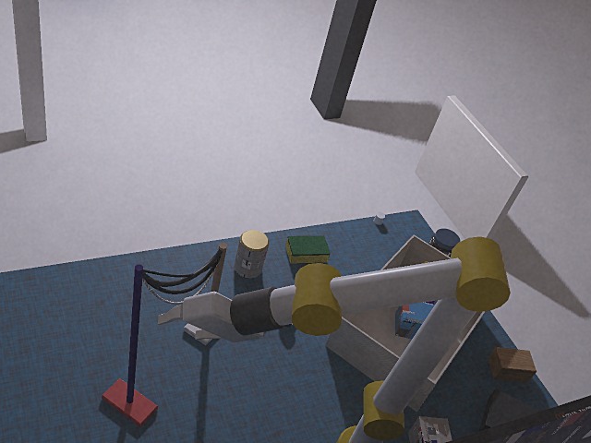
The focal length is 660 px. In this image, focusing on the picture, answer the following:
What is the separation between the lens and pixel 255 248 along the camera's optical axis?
1630 mm

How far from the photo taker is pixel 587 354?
2650mm

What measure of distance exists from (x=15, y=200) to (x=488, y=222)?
1.943 m

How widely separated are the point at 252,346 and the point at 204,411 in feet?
0.669

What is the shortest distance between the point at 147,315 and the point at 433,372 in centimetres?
69.9

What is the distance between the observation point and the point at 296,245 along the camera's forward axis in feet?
5.811

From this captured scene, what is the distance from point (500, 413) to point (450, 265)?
680mm

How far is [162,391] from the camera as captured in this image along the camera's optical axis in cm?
142.4

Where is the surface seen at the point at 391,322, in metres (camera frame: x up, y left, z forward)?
(-0.257, -0.243, 1.693)

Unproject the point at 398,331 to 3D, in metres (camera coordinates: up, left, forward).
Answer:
(-0.274, -0.256, 1.654)

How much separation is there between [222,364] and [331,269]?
0.568 metres

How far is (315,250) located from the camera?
1773 mm

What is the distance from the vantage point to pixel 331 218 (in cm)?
291.1

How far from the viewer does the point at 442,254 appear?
68.63 inches

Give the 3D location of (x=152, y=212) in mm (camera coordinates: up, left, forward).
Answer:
(36, 584, 2710)

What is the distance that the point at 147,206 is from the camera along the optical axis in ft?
8.956

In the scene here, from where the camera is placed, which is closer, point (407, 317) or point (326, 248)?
point (407, 317)

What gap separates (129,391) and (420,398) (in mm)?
636

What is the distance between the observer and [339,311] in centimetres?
100.4
